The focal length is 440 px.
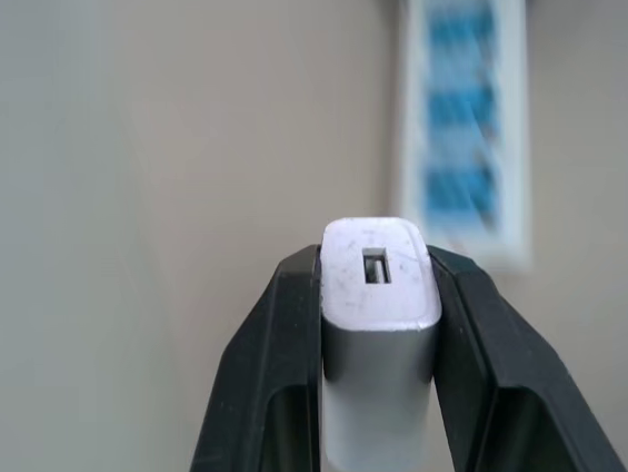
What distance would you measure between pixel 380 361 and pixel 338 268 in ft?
0.063

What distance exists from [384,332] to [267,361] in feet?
0.070

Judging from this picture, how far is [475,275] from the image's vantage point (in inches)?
3.02

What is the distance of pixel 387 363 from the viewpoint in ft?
0.257

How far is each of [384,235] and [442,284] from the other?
0.064 ft

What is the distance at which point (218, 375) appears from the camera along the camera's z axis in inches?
2.51

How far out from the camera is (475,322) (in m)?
0.067

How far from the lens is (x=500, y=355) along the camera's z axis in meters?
0.062

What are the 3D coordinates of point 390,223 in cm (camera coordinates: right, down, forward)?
(1.7, -0.3, 9.8)

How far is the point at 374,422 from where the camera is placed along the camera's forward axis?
8.8 cm

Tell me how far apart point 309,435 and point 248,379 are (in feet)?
0.041

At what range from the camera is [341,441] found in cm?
9.3

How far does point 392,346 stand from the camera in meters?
0.076

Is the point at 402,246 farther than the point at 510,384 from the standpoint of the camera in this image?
Yes

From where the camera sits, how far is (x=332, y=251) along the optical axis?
91 mm

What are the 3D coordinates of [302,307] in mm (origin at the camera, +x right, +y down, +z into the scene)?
(-2, 12, 71)

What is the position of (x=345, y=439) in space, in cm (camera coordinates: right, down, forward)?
(0.7, 4.3, 9.2)

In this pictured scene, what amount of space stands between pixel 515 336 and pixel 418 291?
20mm
